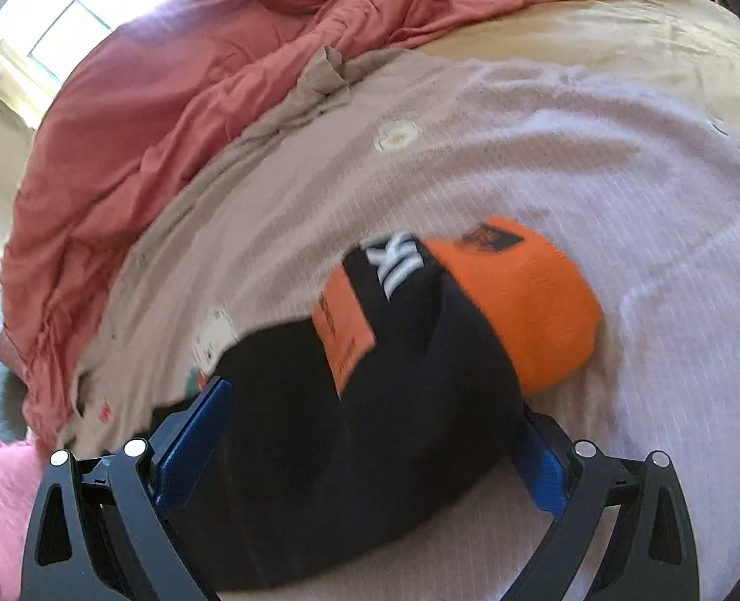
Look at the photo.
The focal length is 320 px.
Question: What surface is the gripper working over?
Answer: A cloth-covered bed

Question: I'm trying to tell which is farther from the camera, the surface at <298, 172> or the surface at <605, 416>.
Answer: surface at <298, 172>

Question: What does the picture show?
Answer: A gripper with blue-padded fingers is reaching around a crumpled black and orange piece of fabric on rumpled bedding.

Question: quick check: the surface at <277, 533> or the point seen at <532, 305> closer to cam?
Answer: point seen at <532, 305>

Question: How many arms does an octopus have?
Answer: Eight arms

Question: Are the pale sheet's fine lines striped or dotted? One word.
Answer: Striped

